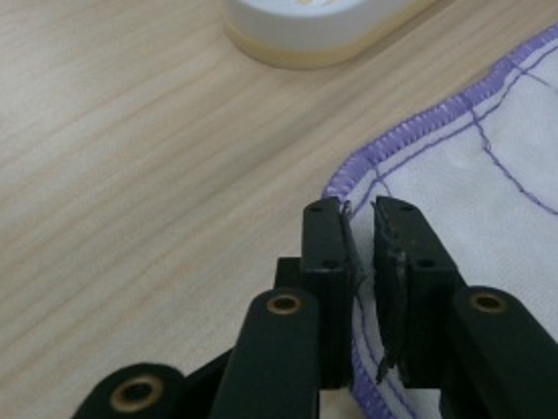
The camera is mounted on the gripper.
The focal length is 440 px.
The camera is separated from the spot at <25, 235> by 14.3 cm.
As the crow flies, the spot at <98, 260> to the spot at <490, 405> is 11.7 cm.
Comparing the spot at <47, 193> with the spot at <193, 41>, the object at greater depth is the spot at <193, 41>.
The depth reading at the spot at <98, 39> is 18.5 cm.
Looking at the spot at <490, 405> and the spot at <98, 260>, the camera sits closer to the spot at <490, 405>.
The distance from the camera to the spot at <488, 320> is 6.2 cm.
